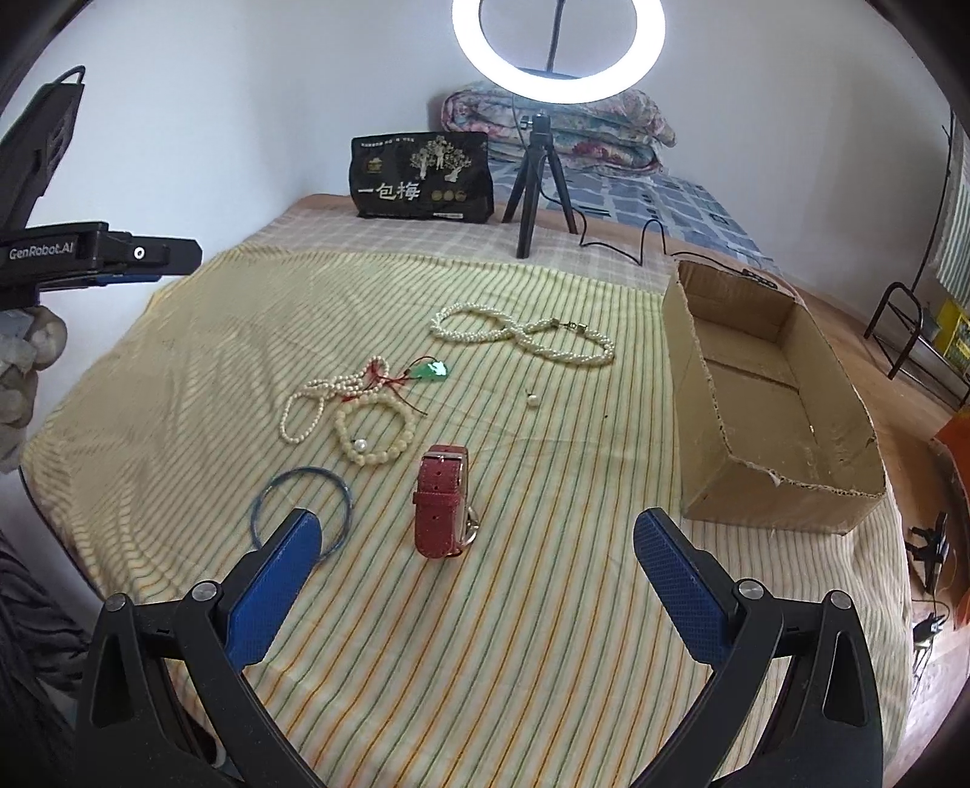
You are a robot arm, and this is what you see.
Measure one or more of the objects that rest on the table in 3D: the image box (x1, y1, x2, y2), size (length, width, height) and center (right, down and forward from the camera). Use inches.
- red leather watch: [412, 445, 478, 558]; [1.9, 1.1, 2.0]; [-0.7, 2.4, 7.0] in

